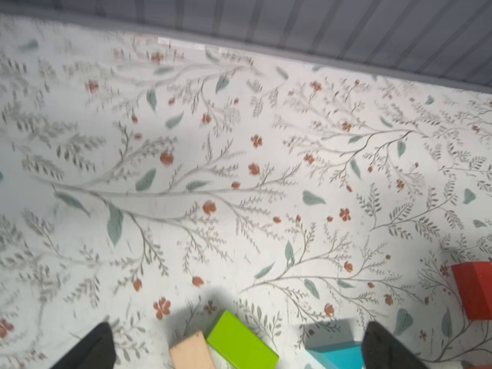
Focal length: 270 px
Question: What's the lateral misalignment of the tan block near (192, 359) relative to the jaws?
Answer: Left 3.6 centimetres.

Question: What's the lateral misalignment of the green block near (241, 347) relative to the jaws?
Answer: Right 0.4 centimetres.

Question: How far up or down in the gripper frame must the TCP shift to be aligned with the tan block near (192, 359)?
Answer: Down 13.2 centimetres.

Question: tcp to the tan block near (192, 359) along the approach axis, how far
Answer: 7.3 centimetres.

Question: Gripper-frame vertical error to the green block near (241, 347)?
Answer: Down 13.3 centimetres.

